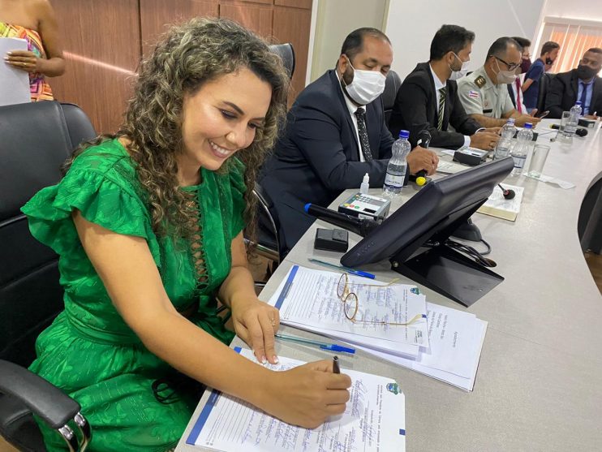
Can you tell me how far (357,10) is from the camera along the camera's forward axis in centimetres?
490

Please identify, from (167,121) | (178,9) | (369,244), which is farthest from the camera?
(178,9)

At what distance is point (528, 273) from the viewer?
1282 mm

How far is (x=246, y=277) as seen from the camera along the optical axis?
1126mm

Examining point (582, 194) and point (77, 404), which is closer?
point (77, 404)

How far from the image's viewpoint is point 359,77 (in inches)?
75.2

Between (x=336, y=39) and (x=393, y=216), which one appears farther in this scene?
(x=336, y=39)

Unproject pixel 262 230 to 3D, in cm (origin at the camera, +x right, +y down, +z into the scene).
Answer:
(-16, 2, 185)

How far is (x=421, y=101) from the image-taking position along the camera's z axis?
259 centimetres

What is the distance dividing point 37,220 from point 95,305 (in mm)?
208

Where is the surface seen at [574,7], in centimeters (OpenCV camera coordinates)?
(396, -315, 640)

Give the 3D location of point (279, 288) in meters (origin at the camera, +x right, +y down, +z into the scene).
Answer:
(-0.05, 0.15, 1.05)

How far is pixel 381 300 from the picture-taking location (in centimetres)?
104

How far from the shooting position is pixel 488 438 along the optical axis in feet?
2.38

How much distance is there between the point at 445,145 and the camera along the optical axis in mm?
2541

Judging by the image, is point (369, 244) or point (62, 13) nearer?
point (369, 244)

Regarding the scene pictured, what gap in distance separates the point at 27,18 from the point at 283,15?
2823 mm

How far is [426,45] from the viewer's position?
5.10 metres

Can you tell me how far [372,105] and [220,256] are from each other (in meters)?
1.41

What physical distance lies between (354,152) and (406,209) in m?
1.04

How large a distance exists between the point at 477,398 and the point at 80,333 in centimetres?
82

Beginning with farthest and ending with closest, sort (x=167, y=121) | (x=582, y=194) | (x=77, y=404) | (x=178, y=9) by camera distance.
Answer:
(x=178, y=9) → (x=582, y=194) → (x=167, y=121) → (x=77, y=404)

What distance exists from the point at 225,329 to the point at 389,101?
2033 mm
